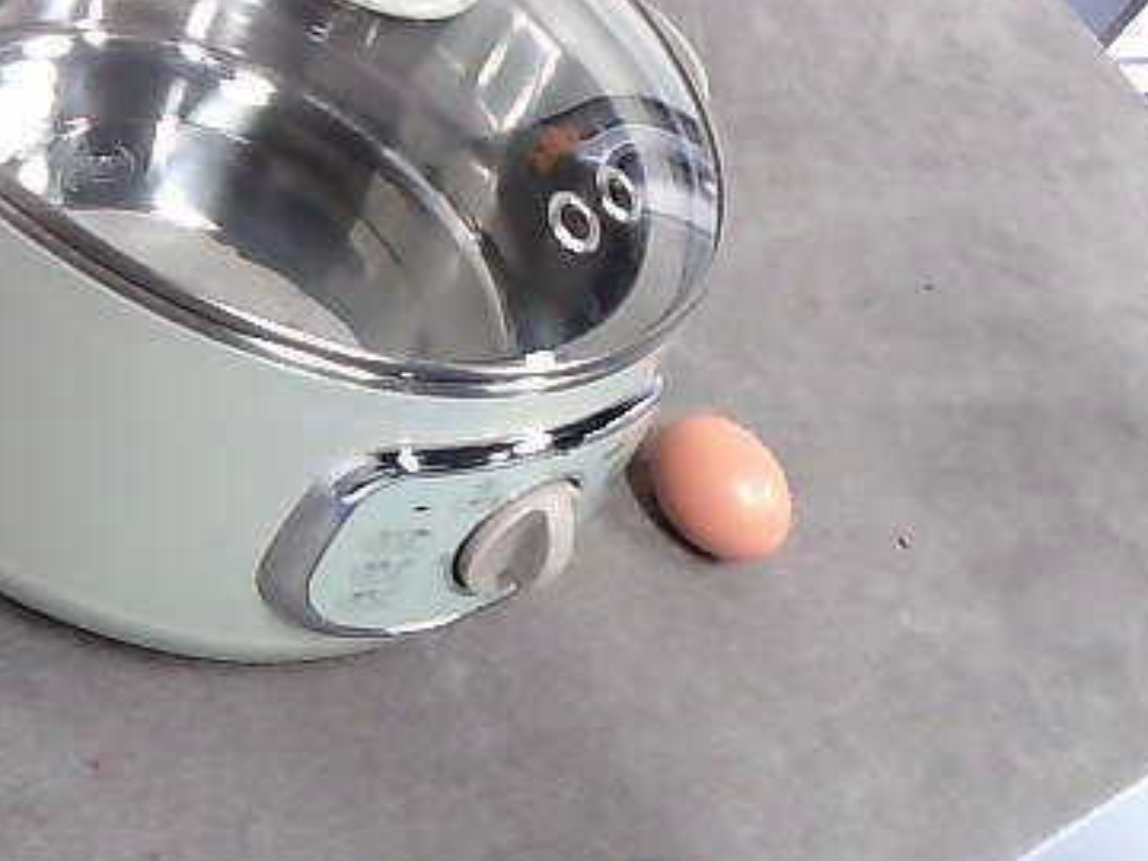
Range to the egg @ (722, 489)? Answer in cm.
Roughly 52.1 centimeters
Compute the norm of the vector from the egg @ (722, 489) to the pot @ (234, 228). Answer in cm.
Roughly 19.2 centimeters
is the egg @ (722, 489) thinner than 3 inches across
Yes
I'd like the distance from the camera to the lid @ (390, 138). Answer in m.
Roughly 0.475 meters
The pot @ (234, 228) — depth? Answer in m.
Roughly 0.489 meters
